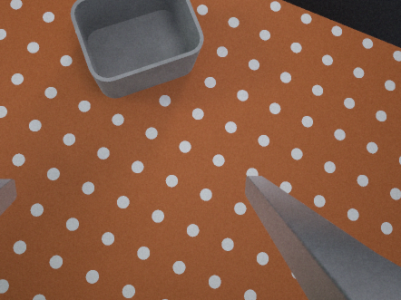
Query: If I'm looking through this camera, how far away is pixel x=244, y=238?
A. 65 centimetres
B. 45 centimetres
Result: B.
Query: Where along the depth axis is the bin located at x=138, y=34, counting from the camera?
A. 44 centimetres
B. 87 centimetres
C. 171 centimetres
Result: A.
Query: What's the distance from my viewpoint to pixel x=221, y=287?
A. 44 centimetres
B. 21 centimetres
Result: A.
